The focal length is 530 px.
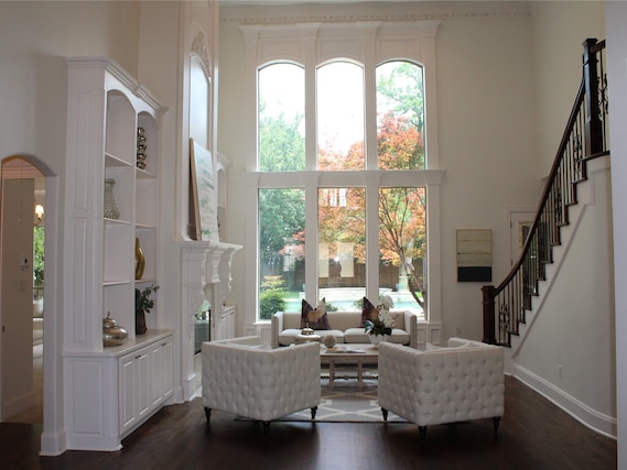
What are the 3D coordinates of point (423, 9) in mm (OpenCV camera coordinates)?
(1963, -4027, 9395)

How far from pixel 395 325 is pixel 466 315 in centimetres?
147

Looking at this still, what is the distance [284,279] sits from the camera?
9.39 meters

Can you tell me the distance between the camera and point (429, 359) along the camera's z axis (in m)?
4.61

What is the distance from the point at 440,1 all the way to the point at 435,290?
5101 millimetres

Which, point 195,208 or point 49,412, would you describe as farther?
point 195,208

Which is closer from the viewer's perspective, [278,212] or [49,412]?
[49,412]

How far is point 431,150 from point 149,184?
17.2 feet

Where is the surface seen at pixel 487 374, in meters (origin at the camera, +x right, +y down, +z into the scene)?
(1.59, 1.28, 4.82)

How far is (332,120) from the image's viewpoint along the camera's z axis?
9.48 m

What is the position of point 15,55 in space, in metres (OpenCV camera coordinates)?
(-2.18, -1.32, 3.83)

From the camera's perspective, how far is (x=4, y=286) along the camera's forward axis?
529cm

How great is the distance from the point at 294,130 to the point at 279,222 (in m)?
1.70

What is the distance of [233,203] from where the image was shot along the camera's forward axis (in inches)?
368

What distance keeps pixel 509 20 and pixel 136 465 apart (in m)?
9.11

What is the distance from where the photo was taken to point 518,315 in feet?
23.8

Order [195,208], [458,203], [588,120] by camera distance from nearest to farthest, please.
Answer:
[588,120] → [195,208] → [458,203]

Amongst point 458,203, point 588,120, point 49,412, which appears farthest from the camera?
point 458,203

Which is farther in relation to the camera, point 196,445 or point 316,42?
point 316,42

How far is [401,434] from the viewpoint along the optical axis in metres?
4.85

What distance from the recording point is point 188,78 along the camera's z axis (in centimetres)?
629

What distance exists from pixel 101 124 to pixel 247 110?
5171 millimetres

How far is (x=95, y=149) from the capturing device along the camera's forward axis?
4483 millimetres
